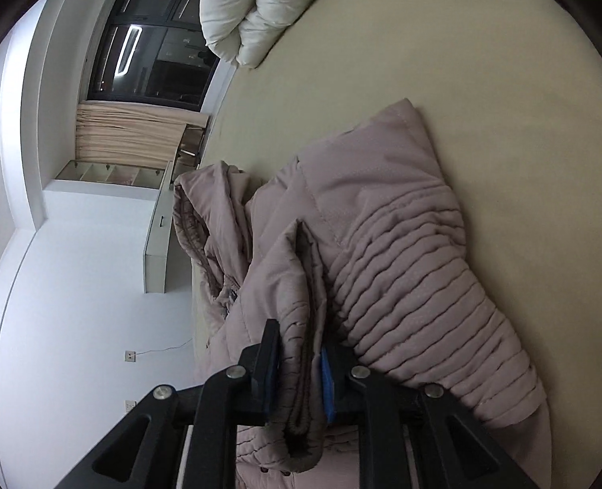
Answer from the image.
From where this photo was taken, how far away is the coat at (407, 265)?
Answer:
7.9cm
How far is the coat at (407, 265) from the surface at (132, 96)?
Answer:
296.9cm
Please tell me the depth of the surface at (411, 275) as seen from the camera.
Answer:
7.7cm
Quick one: depth of the surface at (132, 96)?
Answer:
178.6cm
